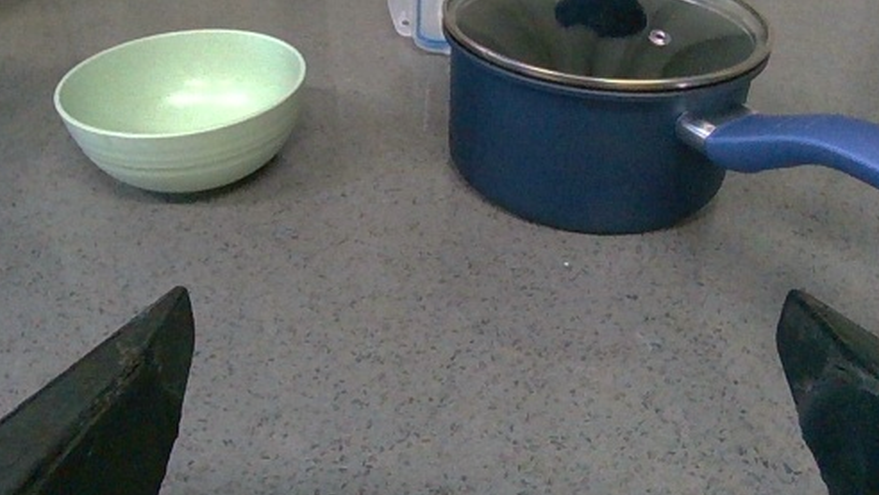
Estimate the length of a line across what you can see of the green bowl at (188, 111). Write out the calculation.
Real span ≈ 12.2 cm
Opposite edges: (58, 111), (299, 111)
Span in the image = 299 - 58 = 241 px
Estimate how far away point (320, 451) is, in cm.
25.0
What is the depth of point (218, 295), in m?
0.32
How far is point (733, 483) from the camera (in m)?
0.24
